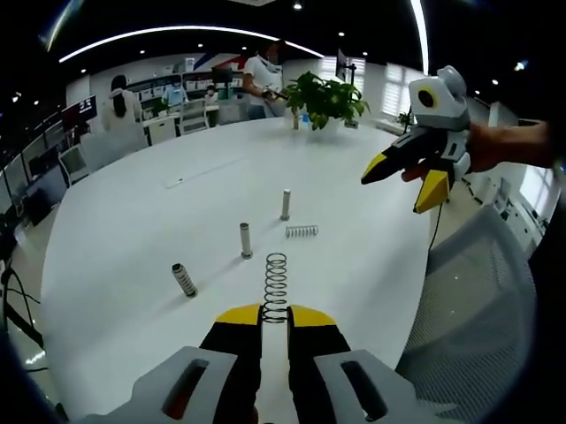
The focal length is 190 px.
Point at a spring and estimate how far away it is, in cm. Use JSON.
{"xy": [299, 230], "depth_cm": 31.3}
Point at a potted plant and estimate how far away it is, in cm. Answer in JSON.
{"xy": [332, 102], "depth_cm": 63.5}
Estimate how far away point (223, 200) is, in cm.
38.0
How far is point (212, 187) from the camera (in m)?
0.422
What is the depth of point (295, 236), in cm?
30.7
